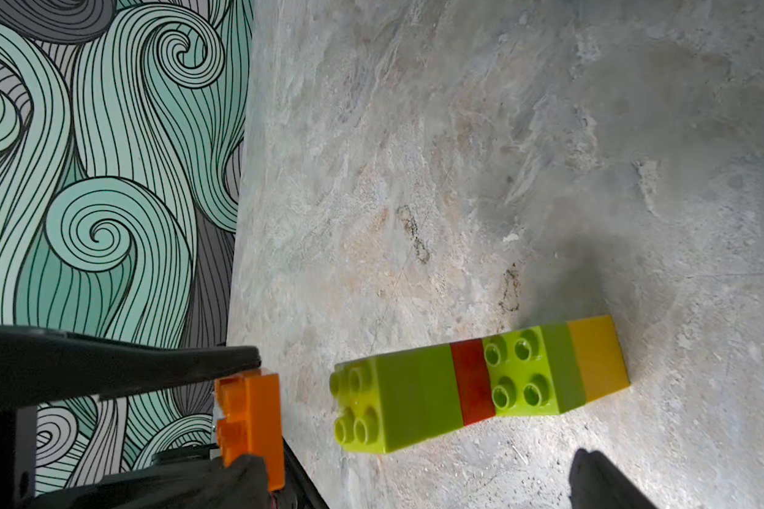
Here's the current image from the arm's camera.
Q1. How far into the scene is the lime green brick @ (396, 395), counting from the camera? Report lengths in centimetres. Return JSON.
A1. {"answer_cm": 15.1}

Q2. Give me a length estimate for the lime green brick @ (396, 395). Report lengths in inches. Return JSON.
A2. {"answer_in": 1.8}

